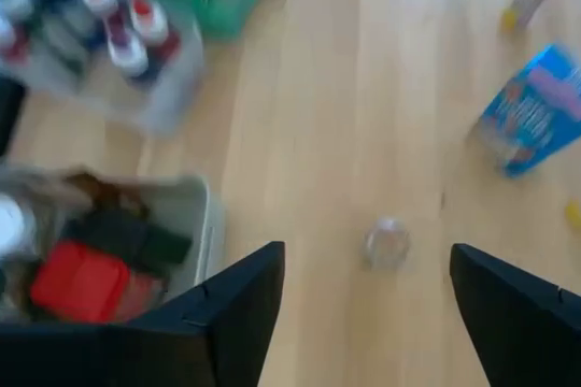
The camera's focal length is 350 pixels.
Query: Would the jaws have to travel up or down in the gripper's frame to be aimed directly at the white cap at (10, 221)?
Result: Go down.
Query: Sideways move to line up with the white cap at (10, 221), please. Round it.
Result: About 10 inches left, I think.
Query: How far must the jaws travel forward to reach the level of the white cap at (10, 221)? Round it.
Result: About 5 inches along the axis.
